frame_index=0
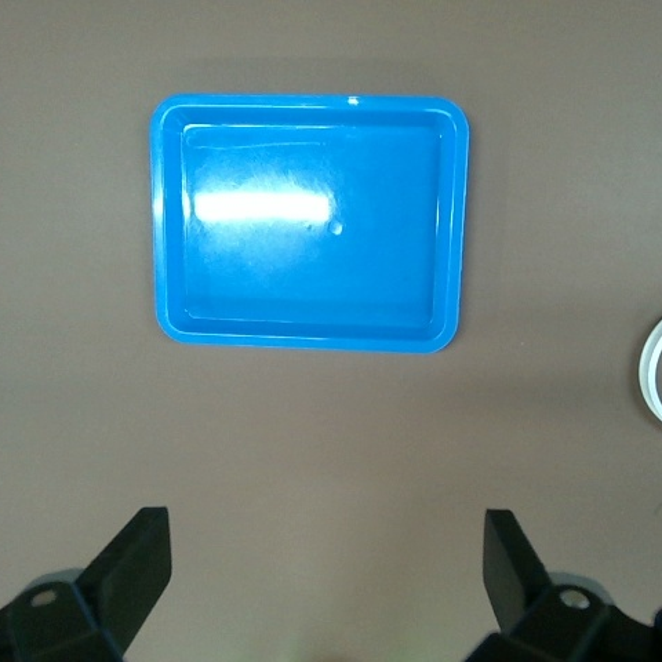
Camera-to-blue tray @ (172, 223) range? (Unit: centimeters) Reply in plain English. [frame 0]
58.6 cm from the camera.

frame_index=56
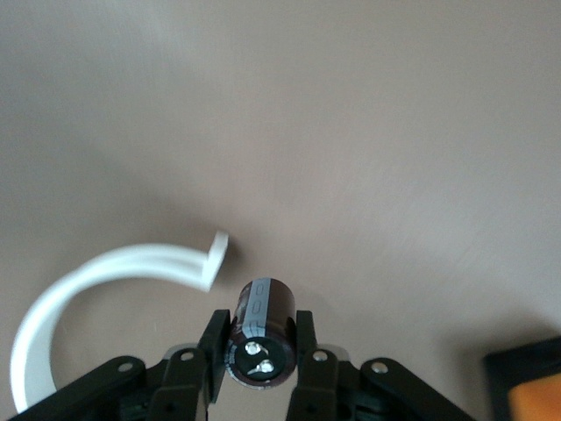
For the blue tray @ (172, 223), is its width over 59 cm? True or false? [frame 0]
False.

